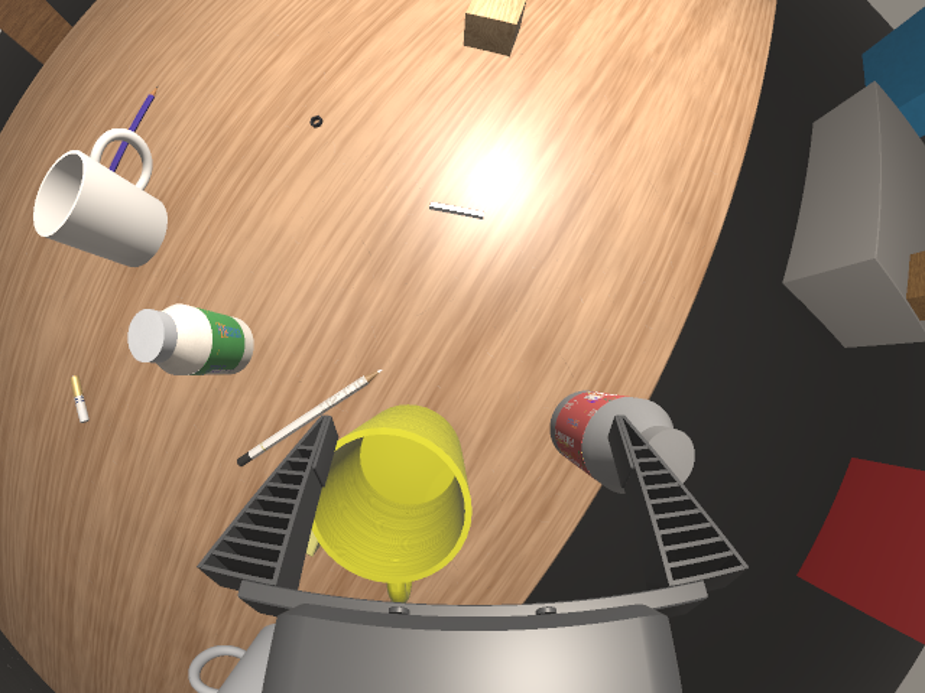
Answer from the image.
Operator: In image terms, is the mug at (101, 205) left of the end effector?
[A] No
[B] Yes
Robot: [B] Yes
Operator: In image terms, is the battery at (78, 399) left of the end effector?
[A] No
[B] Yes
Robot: [B] Yes
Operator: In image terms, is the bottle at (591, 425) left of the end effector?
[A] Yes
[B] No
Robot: [B] No
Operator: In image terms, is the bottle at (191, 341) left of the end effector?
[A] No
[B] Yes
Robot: [B] Yes
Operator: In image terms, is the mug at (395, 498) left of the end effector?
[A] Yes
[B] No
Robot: [A] Yes
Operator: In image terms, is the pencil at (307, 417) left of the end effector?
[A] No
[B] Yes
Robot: [B] Yes
